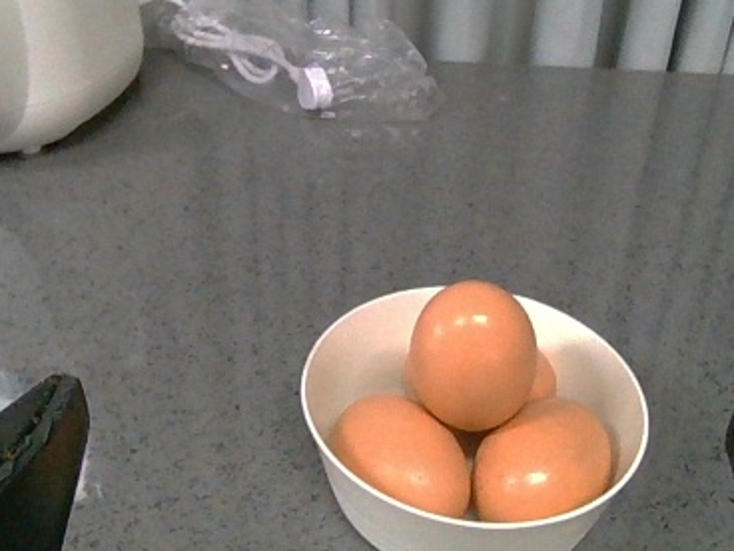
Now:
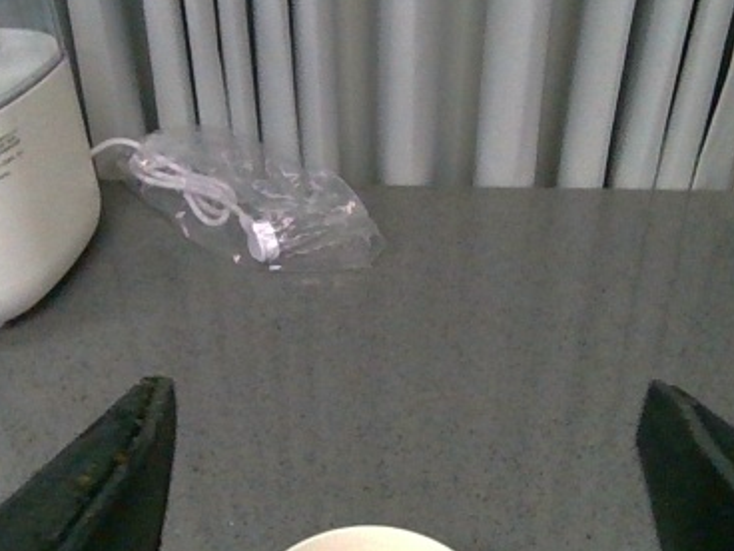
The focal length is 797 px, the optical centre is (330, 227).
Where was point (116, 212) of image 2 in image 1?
[156, 70]
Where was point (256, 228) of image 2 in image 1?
[308, 73]
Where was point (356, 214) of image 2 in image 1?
[414, 64]
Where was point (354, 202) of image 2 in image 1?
[412, 53]
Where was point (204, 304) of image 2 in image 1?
[252, 142]
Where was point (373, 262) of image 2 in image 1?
[430, 118]
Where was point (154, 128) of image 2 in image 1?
out of view
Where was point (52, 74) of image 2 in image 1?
out of view
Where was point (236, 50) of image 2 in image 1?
out of view
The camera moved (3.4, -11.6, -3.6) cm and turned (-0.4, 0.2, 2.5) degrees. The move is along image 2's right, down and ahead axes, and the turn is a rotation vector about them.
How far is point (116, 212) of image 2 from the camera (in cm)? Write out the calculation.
In image 1: (156, 70)
Lens distortion: small
With the camera's turn undone = (156, 70) rotated by (0.4, -0.2, -2.5) degrees = (146, 72)
Parallax in y = 72 - 212 = -140 px
Pixels from centre = 72 - 227 = -155 px
Depth = (focal length × move down - pixels from centre × move ahead) / parallax = (797 × (-11.6) - (-155) × (-3.6)) / (-140) = (-9245.2 - 558) / (-140) = -9803.2 / (-140) = 70.0 cm
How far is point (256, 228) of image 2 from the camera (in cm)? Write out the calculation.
In image 1: (308, 73)
Lens distortion: small
With the camera's turn undone = (308, 73) rotated by (0.4, -0.2, -2.5) degrees = (298, 68)
Parallax in y = 68 - 228 = -160 px
Pixels from centre = 68 - 227 = -159 px
Depth = (focal length × move down - pixels from centre × move ahead) / parallax = (797 × (-11.6) - (-159) × (-3.6)) / (-160) = (-9245.2 - 572.4) / (-160) = -9817.6 / (-160) = 61.4 cm
